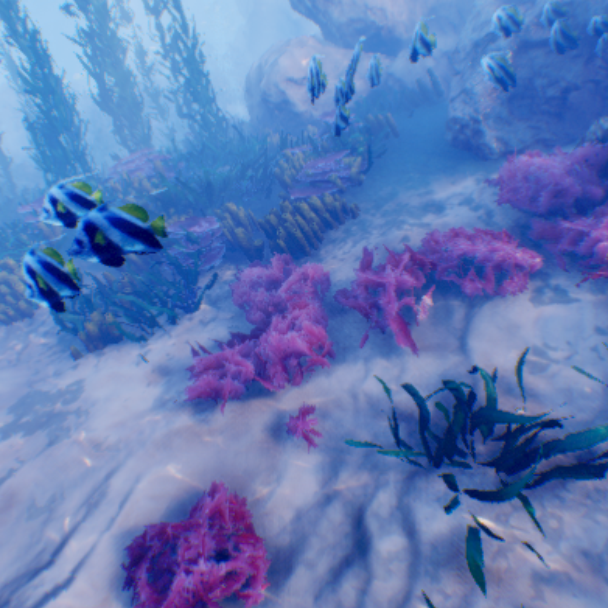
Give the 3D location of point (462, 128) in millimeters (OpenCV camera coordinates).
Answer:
(2826, -3178, 8815)

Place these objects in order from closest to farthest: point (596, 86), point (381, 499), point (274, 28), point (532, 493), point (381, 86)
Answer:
point (532, 493)
point (381, 499)
point (596, 86)
point (381, 86)
point (274, 28)

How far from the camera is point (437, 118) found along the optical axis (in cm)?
1058

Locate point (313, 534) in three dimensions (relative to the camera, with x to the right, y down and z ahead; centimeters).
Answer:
(6, 190, 434)

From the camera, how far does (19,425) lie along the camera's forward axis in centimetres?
646

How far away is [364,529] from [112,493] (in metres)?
2.62

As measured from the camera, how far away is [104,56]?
11.9m

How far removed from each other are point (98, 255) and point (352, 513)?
297cm

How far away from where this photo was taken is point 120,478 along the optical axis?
5.34m

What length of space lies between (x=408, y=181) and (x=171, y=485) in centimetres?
634

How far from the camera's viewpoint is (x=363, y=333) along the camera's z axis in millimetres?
5716

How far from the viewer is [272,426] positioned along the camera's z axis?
17.8 ft

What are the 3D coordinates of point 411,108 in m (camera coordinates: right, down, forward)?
(2.63, -4.87, 12.03)

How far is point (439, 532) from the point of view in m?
4.10

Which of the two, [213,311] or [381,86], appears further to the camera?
[381,86]

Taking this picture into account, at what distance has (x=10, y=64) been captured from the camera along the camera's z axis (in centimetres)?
1531

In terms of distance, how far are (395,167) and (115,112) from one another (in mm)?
7741

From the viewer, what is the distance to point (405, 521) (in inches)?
167

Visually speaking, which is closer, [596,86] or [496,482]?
[496,482]

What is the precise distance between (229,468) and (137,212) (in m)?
2.88

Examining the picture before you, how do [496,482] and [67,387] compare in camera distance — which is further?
[67,387]

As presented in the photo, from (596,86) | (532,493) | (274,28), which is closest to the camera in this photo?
(532,493)

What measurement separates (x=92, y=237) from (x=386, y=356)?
359 cm
